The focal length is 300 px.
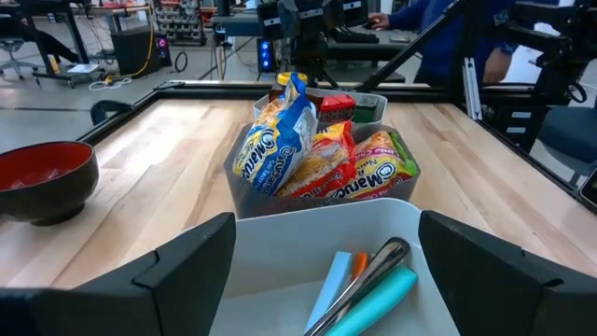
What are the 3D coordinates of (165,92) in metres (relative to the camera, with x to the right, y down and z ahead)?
(-0.334, -0.192, 0.741)

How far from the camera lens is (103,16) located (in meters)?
4.026

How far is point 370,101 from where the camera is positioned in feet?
1.563

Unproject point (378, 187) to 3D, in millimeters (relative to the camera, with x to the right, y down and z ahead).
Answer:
(78, 16, 304)

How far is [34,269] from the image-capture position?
0.289m

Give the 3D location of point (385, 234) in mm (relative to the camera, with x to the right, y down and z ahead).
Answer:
(78, 58, 277)

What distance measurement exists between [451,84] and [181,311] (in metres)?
0.796

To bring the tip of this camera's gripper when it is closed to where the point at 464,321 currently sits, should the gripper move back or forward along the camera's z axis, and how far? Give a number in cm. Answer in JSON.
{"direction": "back", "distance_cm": 2.6}

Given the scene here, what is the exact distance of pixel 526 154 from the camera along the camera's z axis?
1.636ft

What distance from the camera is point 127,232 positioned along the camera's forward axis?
0.334 m

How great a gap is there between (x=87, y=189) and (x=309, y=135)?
0.263 meters

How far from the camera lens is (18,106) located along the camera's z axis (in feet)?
10.193

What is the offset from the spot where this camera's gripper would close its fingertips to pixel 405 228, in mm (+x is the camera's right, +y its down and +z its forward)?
(80, 31, 152)

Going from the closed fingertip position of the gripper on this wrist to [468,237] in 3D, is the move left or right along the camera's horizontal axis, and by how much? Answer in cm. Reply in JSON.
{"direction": "right", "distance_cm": 3.6}

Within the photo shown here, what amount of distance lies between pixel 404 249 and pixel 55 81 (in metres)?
5.067

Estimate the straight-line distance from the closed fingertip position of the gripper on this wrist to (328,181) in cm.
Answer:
20.0

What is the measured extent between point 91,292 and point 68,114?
3768 millimetres

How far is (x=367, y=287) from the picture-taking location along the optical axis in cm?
23.7

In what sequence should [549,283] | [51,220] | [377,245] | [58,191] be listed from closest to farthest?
[549,283] → [377,245] → [58,191] → [51,220]

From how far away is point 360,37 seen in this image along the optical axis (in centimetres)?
112.0

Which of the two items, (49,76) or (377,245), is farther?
(49,76)

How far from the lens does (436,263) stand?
9.5cm

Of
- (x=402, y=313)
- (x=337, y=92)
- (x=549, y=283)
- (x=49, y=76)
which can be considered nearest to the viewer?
(x=549, y=283)

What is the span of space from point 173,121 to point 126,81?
158.00 inches

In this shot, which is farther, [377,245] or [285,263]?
[377,245]

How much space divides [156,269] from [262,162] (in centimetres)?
22.0

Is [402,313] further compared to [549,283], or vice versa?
[402,313]
